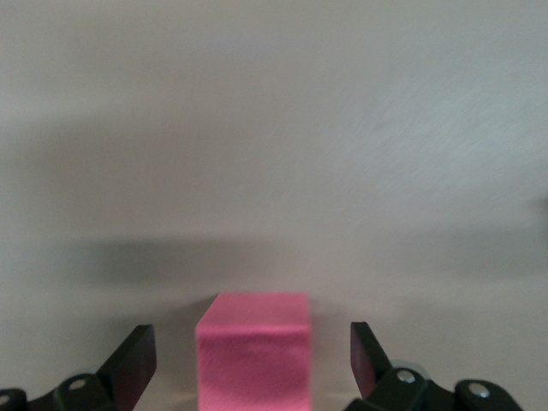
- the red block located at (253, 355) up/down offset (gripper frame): Down 0.013 metres
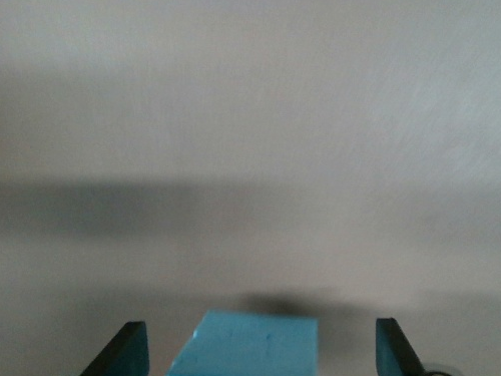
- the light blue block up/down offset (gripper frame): Down 0.011 metres
